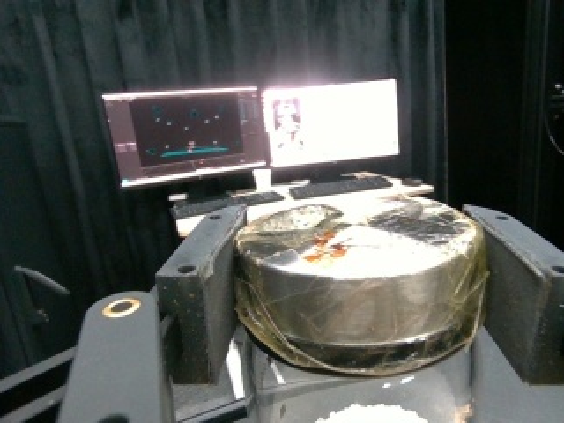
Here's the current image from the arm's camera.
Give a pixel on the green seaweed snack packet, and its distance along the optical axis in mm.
Not in view.
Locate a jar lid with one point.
(360,284)
